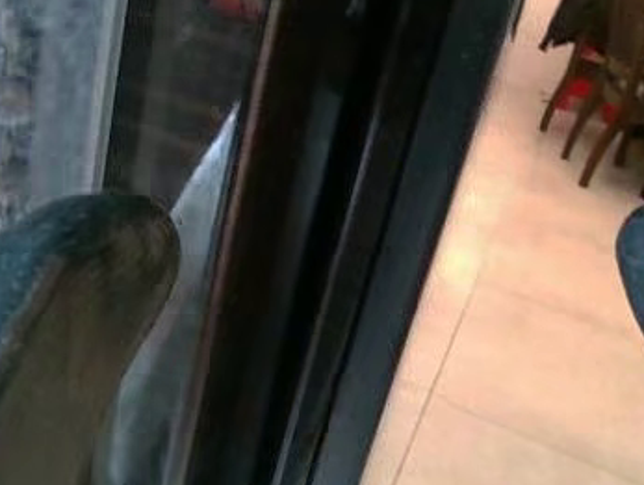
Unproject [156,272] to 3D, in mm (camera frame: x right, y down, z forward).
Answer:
(-22, 4, 99)

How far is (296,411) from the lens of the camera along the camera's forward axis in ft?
0.612

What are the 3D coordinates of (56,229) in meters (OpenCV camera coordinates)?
(-0.027, -0.001, 0.077)

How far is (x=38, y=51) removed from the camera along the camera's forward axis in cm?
13.8

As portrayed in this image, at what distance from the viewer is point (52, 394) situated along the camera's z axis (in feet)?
0.232

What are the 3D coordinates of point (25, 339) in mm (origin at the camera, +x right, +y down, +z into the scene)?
(-25, 8, 64)

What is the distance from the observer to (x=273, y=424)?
0.187m

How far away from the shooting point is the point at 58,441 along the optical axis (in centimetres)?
7.4

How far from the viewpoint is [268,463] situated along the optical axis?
0.634 ft

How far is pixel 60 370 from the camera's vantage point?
72mm

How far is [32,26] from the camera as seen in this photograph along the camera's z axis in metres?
0.136

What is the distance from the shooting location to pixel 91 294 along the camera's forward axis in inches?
3.04
